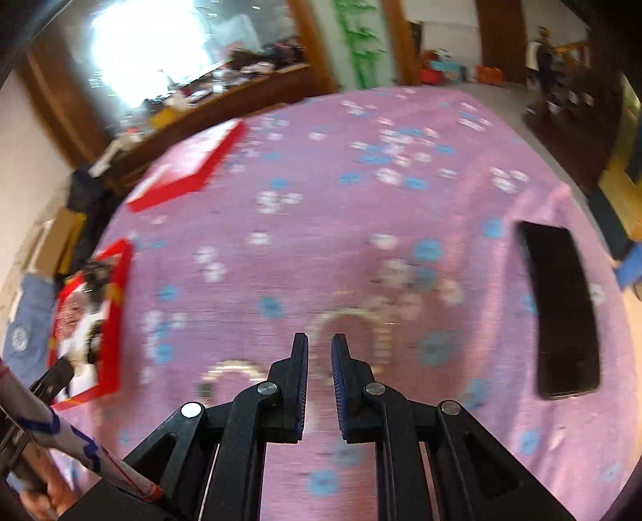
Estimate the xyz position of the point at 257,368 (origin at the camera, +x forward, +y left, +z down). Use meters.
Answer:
(0.181, 0.047, 0.072)

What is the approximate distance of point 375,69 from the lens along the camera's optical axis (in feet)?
1.945

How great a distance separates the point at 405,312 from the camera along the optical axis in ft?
0.573

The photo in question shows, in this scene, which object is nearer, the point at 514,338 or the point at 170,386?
the point at 514,338

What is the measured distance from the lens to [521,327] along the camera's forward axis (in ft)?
0.442

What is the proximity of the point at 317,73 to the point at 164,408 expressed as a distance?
809 millimetres

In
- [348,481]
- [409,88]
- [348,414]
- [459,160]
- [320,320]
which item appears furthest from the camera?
[409,88]

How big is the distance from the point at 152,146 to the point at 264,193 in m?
0.801

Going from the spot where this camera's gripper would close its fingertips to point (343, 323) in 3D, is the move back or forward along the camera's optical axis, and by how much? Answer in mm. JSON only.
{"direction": "forward", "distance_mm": 55}

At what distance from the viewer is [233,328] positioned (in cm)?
20.8

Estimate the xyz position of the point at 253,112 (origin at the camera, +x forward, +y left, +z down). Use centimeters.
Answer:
(62.9, 19.9, -51.8)

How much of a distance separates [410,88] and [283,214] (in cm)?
47.1

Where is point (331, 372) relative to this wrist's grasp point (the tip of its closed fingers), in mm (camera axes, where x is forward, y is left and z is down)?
(37, -9, 31)

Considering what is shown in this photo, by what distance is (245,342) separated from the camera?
7.78 inches

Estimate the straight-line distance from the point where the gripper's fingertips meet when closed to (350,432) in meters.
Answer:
0.067

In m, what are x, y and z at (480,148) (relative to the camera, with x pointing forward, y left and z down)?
(0.253, -0.229, -0.180)

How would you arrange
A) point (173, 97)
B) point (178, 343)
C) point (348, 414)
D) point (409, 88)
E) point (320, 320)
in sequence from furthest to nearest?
point (173, 97) > point (409, 88) > point (178, 343) > point (320, 320) > point (348, 414)

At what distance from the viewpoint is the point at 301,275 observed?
0.219 meters

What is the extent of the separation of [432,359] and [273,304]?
13.6 cm

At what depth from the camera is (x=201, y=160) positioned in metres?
0.371

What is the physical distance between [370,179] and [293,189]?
0.314 ft

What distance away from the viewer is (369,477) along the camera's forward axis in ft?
0.388

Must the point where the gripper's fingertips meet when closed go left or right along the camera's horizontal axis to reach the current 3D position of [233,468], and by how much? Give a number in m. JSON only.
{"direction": "left", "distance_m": 0.021}

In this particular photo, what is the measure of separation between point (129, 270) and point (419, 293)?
0.407 metres

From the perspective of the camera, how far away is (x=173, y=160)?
1.423 ft

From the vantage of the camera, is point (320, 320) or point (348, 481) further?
point (320, 320)

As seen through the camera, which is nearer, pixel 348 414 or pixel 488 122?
pixel 348 414
